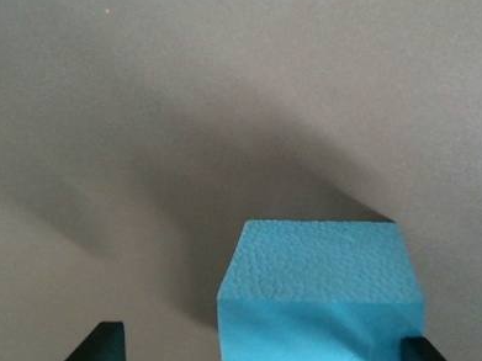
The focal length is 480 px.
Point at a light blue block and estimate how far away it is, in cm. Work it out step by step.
Location: (321, 300)
Endpoints: (221, 340), (400, 340)
Size in the image = 400 - 221 = 179 px
True size: about 5.2 cm
Depth = focal length * true size / size in the image = 480 * 5.2 / 179 = 13.9 cm
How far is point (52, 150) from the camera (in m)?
0.189
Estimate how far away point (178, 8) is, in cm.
17.0
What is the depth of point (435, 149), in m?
0.177
